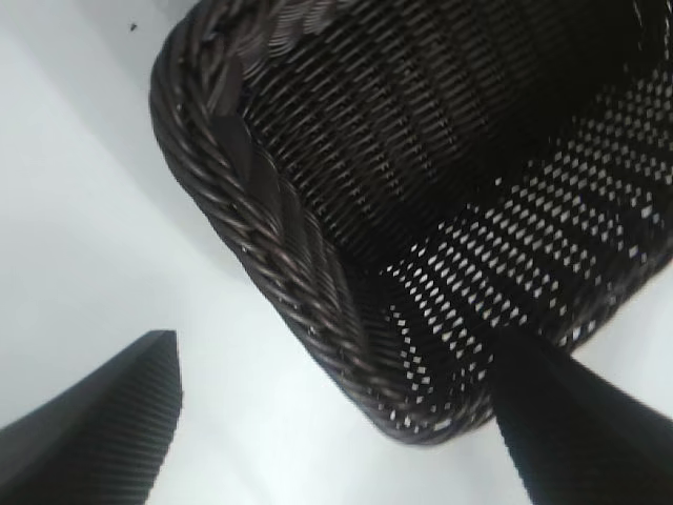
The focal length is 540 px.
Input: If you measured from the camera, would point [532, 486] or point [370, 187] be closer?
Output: point [532, 486]
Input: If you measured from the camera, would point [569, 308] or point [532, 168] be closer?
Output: point [569, 308]
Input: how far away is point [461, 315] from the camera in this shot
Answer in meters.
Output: 0.270 m
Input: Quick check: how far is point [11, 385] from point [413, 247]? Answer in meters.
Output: 0.221 m
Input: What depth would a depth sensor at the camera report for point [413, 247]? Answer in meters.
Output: 0.311 m
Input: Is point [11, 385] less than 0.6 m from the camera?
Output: yep
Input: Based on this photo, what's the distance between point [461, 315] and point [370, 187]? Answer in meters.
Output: 0.082 m
